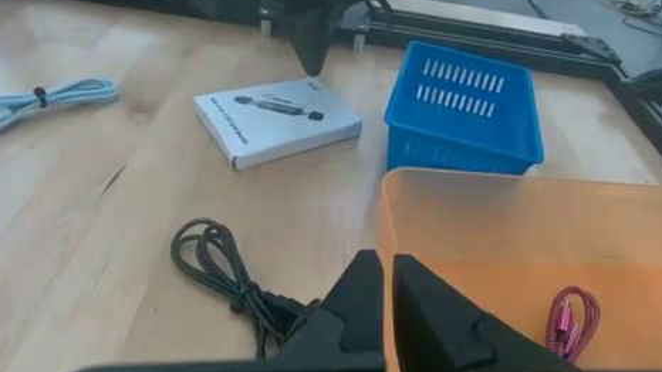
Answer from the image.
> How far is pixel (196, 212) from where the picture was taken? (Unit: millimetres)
310 mm
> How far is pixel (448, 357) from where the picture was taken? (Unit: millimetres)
63 mm
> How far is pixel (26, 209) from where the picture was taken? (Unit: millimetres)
294 mm
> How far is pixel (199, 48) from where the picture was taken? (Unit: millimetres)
485 mm
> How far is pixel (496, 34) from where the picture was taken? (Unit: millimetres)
577 mm
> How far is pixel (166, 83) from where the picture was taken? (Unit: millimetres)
427 mm
